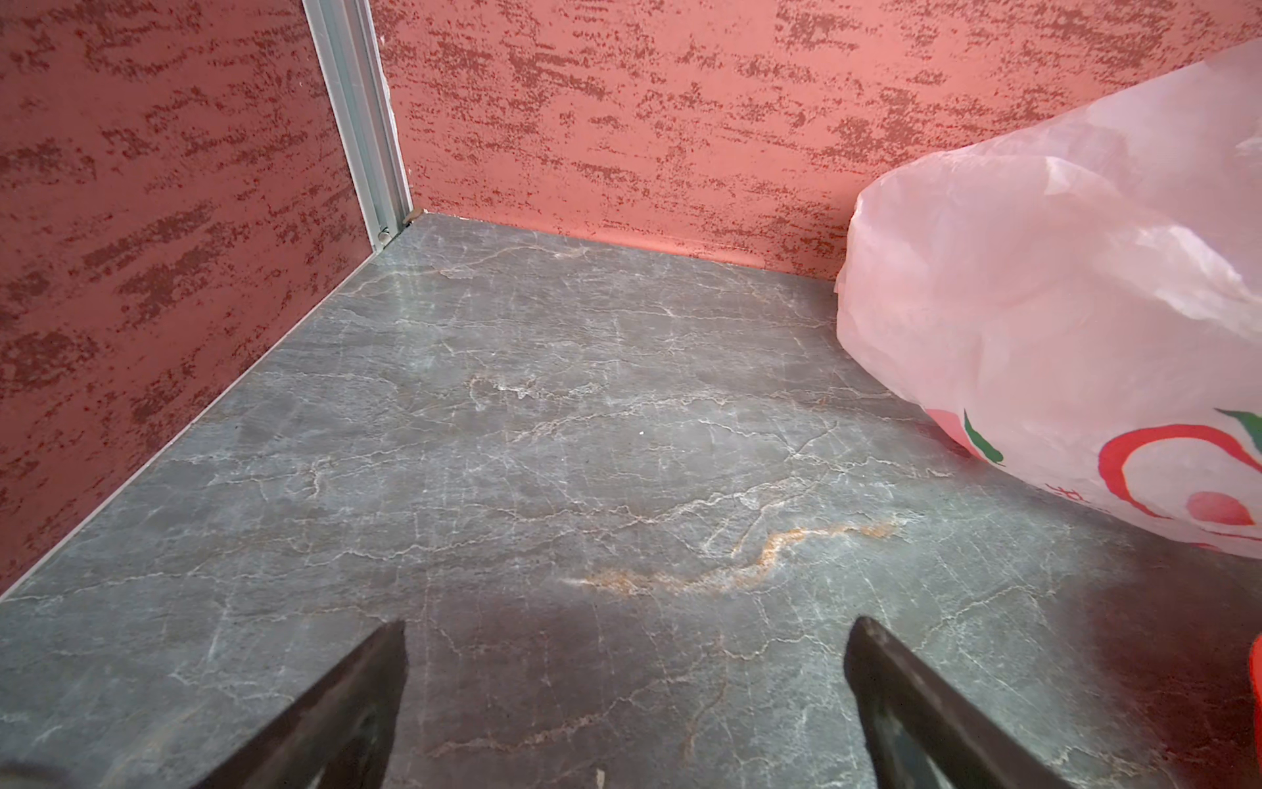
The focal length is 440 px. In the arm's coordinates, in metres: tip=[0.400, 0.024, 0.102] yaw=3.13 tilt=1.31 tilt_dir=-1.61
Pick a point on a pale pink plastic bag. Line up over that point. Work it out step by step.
Pale pink plastic bag: pixel (1049, 283)
Going straight down, the gripper lands at: (595, 758)
Error right in the image: about 0.188 m
Error up in the image: about 0.137 m
Image right, in the arm's axes = (cos(yaw), sin(yaw)) = (cos(3.13), sin(3.13)) = (-1.000, 0.012)
Image up, in the arm's axes = (-sin(yaw), cos(yaw)) = (-0.012, -1.000)
Move = error right * image right + error up * image up = 0.188 * (-1.000, 0.012) + 0.137 * (-0.012, -1.000) = (-0.190, -0.135) m
Target = tip + move = (0.400, 0.024) + (-0.190, -0.135) = (0.210, -0.111) m
Length of the move = sqrt((-0.190)^2 + (-0.135)^2) = 0.233 m
Already lined up (within 0.02 m)? 0.233 >= 0.02, so no
